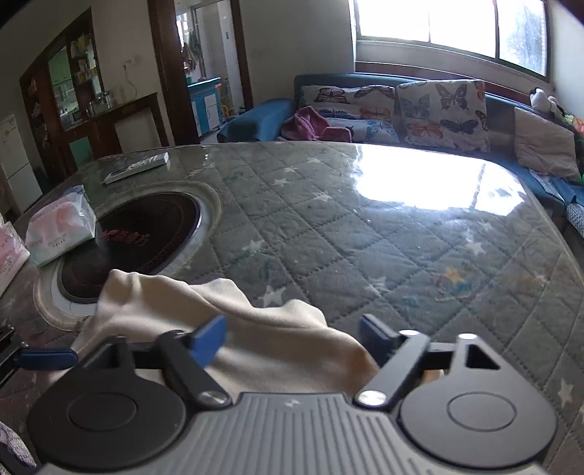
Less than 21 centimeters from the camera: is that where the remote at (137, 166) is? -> No
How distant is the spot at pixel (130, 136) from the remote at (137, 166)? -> About 234.5 centimeters apart.
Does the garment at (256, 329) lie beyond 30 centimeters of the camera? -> No
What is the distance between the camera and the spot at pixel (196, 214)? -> 34.3 centimeters.
